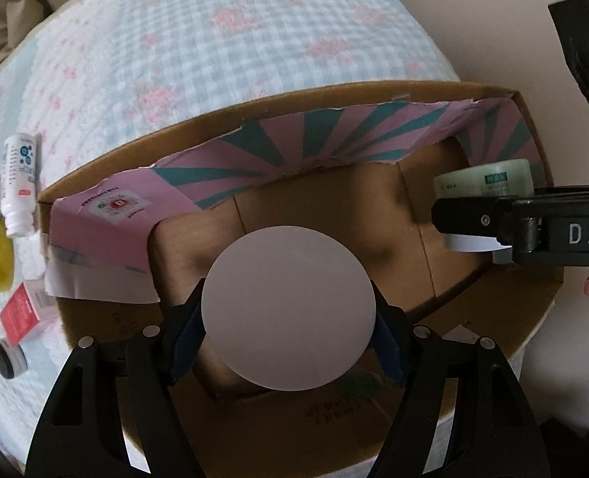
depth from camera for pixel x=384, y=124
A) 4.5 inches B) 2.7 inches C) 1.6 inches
A
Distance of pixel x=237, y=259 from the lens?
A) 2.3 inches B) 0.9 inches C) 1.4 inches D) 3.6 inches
D
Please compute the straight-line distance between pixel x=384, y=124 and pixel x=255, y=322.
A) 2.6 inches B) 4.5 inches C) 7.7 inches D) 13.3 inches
B
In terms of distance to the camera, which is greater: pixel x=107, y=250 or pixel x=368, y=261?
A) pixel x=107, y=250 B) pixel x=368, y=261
B
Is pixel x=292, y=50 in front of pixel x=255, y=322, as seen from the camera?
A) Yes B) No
B
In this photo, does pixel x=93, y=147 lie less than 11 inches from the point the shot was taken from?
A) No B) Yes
B
